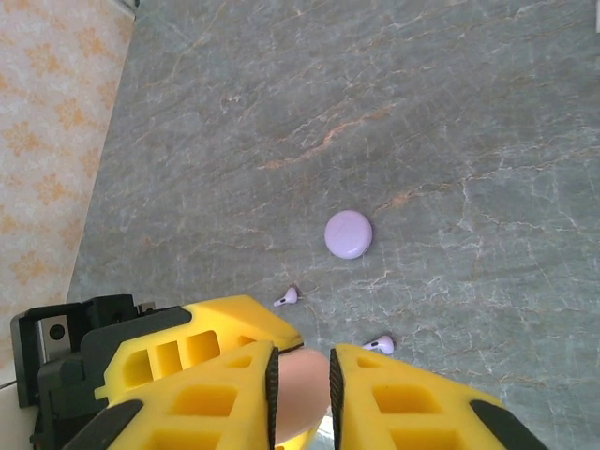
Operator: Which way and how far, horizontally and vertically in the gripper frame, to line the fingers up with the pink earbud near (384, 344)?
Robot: 0.074 metres right / 0.175 metres down
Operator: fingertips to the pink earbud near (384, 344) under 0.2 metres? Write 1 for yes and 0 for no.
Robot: 0
